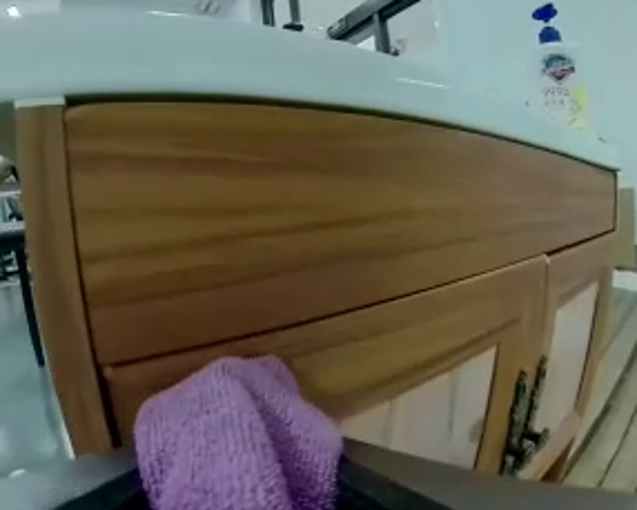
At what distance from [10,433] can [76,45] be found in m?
0.838

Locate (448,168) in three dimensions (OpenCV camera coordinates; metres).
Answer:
(0.060, -0.039, 0.151)

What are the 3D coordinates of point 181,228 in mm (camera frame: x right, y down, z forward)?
(-37, -8, 86)

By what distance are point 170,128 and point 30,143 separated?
0.119 feet

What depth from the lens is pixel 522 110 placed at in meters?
0.194

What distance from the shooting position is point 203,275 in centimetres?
9.1

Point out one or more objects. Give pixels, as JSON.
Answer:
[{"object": "cloth", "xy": [243, 471]}]

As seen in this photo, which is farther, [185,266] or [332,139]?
[332,139]

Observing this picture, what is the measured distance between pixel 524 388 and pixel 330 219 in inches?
8.69

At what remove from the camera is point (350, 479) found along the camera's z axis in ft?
0.233

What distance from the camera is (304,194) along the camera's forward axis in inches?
4.25

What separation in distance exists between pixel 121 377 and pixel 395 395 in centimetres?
12.6

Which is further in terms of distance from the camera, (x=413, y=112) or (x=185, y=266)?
(x=413, y=112)

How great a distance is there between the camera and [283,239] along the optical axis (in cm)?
10.5

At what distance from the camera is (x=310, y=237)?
111mm

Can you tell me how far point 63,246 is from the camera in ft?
0.222

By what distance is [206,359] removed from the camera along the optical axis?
9.5cm

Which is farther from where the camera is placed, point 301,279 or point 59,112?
point 301,279
